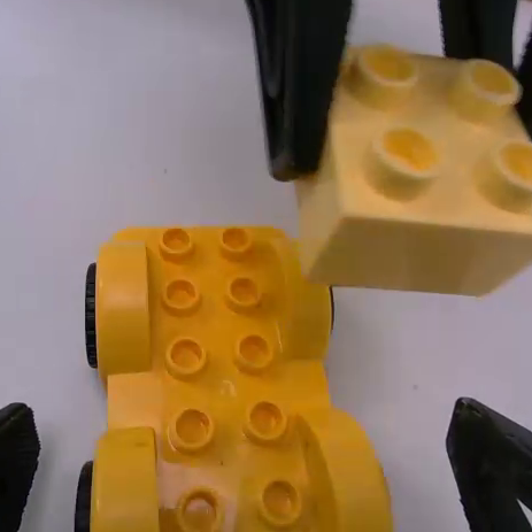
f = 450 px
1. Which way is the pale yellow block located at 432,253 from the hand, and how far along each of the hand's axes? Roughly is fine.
3 cm to the right, then 5 cm up, then 1 cm back.
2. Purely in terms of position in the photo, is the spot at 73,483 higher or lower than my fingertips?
Lower.
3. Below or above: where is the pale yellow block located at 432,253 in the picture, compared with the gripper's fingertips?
Above.
